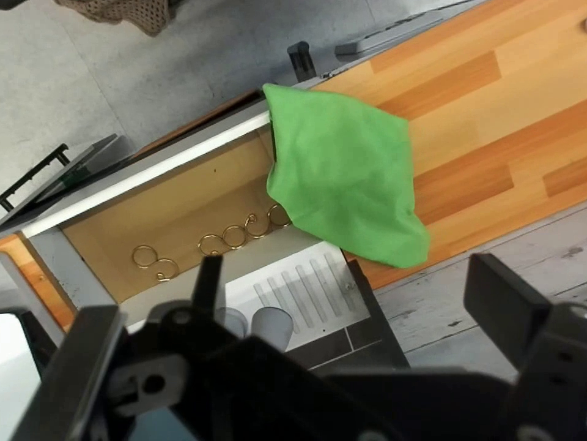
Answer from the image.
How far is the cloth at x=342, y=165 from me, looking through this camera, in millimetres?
490 mm
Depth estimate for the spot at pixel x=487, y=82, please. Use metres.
0.477 m
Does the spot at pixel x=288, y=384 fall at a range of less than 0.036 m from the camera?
no
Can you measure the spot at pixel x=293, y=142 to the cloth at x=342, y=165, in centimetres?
5.9 cm
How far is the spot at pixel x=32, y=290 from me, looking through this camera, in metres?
0.531 m
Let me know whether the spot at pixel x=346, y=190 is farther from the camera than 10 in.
yes
